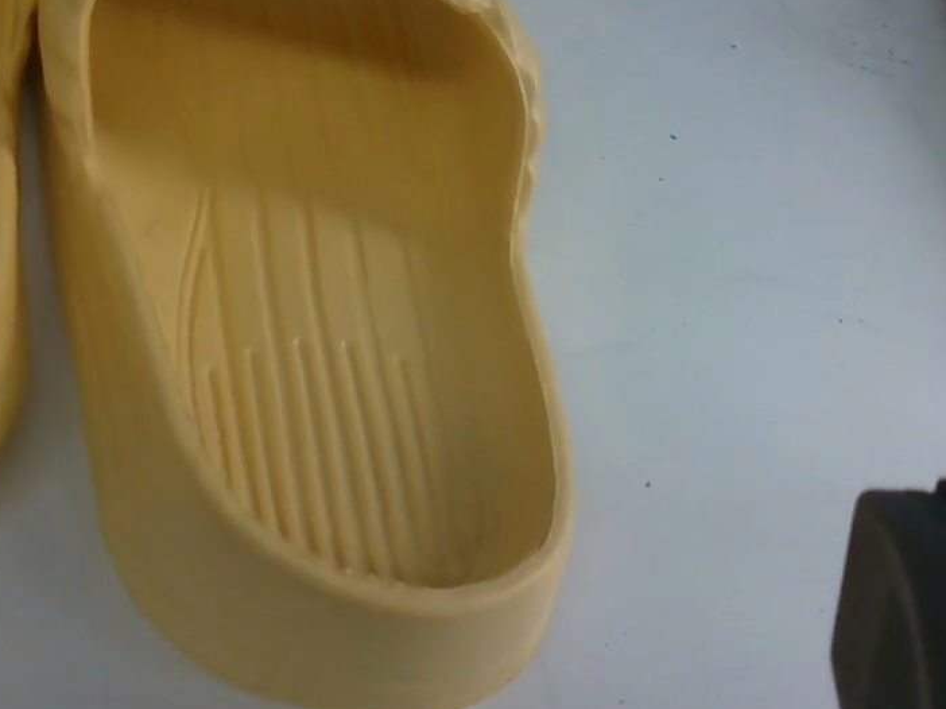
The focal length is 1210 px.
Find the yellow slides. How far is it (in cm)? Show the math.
Position in the image: (293, 264)
Endpoints: (58, 264), (525, 228)
Span in the image = √((525 − 58)² + (264 − 228)²) = 468 px
Actual span ≈ 8.9 cm
Depth = focal length × actual span / span in the image = 1210 × 8.9 / 468 = 23.0 cm
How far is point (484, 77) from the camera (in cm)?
24.6
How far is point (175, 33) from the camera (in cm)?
25.6
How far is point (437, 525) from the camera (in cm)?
21.1
